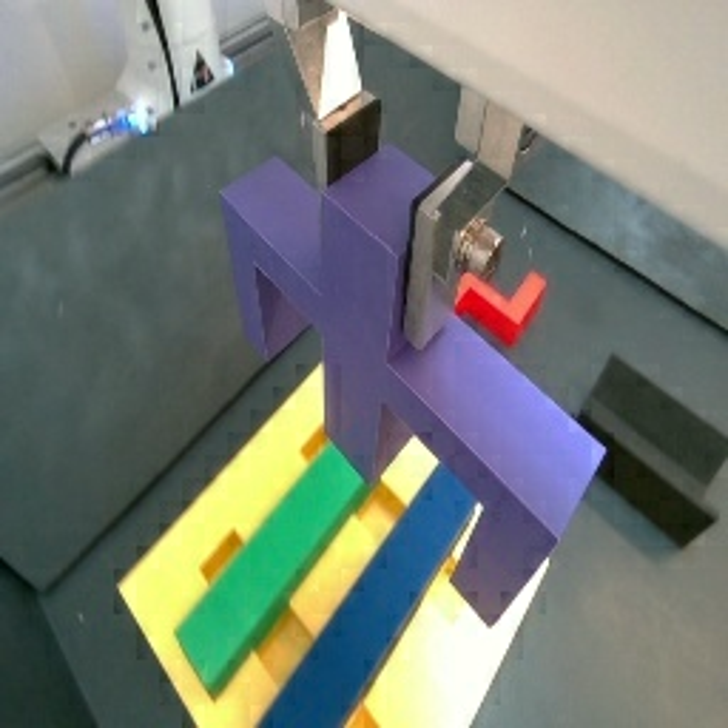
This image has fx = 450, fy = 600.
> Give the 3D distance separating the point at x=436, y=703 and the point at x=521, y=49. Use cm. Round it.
Somewhere around 31 cm.
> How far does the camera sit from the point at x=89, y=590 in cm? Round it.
The depth is 38 cm.
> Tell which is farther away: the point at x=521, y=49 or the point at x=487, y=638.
I think the point at x=487, y=638.
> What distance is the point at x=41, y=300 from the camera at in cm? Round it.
Its depth is about 37 cm.
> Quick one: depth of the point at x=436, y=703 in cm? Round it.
Close to 29 cm.
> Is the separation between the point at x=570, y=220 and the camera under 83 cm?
yes
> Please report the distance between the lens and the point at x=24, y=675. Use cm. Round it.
The point at x=24, y=675 sits about 30 cm away.
